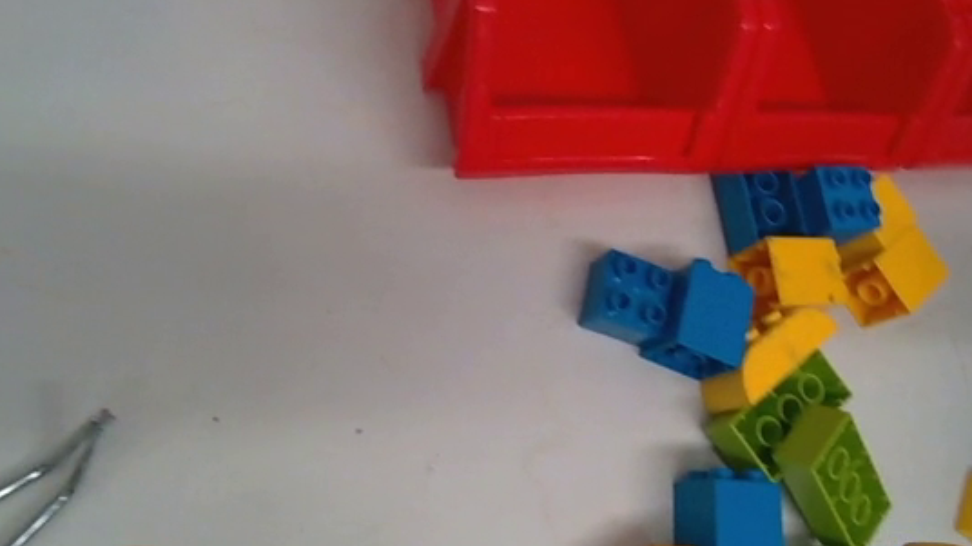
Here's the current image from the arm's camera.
Q1. If you slide a sheet of paper up over the printed photo from its bottom edge, which of the blue brick at (757, 202) or the blue lego at (728, 514) gets hidden first?
A1. the blue lego

Q2. On which side should I place a label so it stays clear of the blue brick at (757, 202), left or right?
A2. left

Q3. Scanning the photo bottom row first and moving up, which gets encountered later, the blue brick at (757, 202) or the blue lego at (728, 514)?
A3. the blue brick

